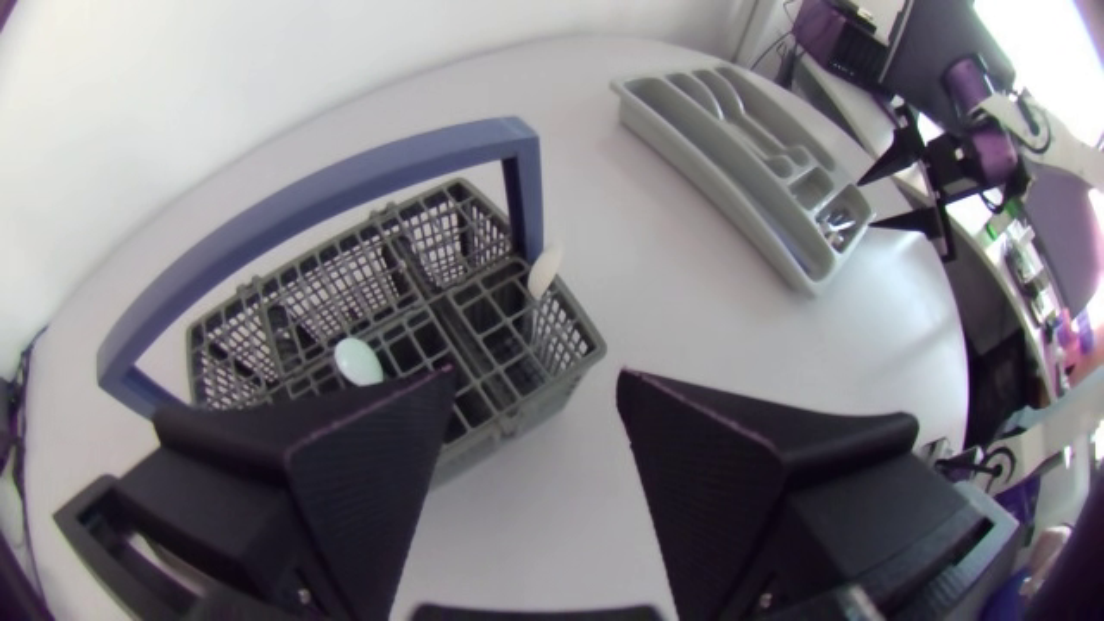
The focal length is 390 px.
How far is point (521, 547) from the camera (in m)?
0.232
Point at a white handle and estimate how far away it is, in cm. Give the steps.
Pixel: (542, 276)
Edges: (531, 296), (556, 246)
Size in pixels = sqrt((556 - 531)**2 + (296 - 246)**2) = 56 px
Physical size ~ 2.8 cm
Distance = focal length * physical size / size in pixels = 390 * 2.8 / 56 = 19.5 cm
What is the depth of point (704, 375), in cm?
31.1
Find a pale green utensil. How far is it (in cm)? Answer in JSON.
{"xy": [357, 357], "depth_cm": 15.4}
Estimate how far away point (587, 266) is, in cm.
36.2
